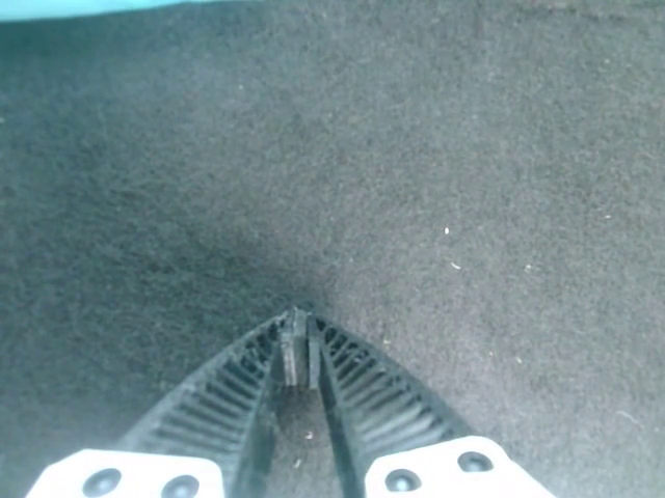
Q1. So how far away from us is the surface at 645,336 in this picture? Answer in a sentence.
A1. It's about 5.3 inches away.

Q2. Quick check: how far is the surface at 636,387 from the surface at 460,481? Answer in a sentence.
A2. They're about 3.3 inches apart.

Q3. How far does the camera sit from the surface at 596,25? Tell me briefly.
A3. 5.0 inches from the camera.

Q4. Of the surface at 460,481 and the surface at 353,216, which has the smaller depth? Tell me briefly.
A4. Looks like the surface at 460,481.

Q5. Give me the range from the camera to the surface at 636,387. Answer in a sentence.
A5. The depth is 5.3 inches.

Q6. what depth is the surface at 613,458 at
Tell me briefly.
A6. Close to 5.3 inches.

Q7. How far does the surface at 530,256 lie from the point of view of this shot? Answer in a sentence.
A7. I'd estimate 5.2 inches.

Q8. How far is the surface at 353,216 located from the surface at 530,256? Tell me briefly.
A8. 2.1 inches or so.

